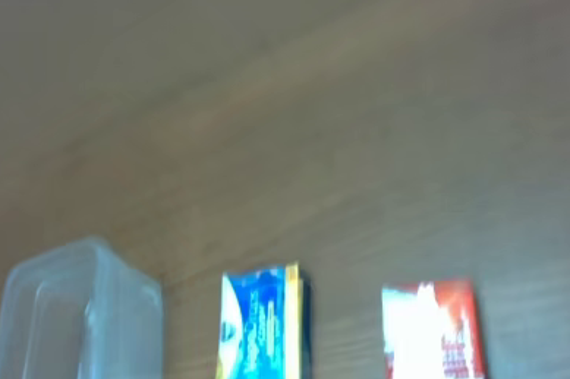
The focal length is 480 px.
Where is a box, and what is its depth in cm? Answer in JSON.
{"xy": [263, 368], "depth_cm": 40.9}
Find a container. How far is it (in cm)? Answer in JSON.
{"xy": [81, 324], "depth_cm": 54.4}
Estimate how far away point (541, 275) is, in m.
0.37
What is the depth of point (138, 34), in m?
0.58
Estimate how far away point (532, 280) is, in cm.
37.4
